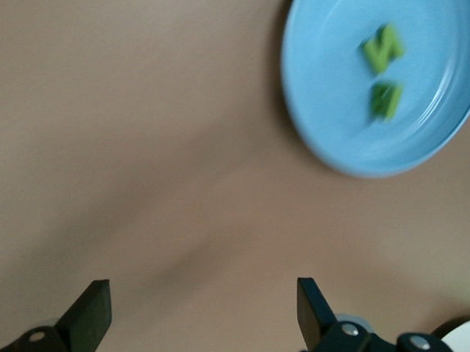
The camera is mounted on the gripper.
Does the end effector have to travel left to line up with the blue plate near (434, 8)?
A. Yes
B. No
B
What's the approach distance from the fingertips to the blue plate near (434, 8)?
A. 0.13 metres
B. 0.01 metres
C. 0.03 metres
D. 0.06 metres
A
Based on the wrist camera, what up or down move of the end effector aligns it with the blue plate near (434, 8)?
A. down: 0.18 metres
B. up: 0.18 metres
B
